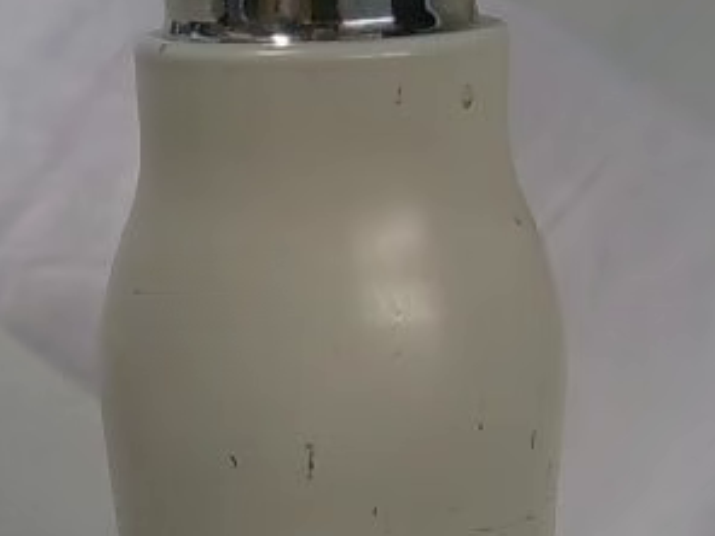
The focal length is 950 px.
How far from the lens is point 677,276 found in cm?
52.9

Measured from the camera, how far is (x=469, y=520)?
0.118 metres

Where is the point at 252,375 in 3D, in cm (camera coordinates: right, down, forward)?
(-1.2, 1.3, 11.0)

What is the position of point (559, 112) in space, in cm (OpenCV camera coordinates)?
(11.0, -8.4, 53.9)

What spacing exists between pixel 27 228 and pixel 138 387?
53.3 centimetres

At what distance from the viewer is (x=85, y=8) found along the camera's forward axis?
0.596 metres

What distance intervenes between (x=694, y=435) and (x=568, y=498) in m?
0.078

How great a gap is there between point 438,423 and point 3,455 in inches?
14.95

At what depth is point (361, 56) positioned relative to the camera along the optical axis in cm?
10.6

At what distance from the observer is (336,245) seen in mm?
109

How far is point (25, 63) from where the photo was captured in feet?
1.994

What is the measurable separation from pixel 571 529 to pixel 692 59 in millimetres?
374

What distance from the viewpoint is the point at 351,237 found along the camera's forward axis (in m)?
0.109

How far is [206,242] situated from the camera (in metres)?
0.112

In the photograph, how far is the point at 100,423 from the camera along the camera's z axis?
52.2cm

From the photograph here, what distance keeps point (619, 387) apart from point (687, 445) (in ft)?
0.161

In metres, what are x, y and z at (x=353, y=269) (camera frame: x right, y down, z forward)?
(-0.001, 0.000, 0.109)

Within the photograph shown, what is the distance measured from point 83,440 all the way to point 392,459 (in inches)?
16.46
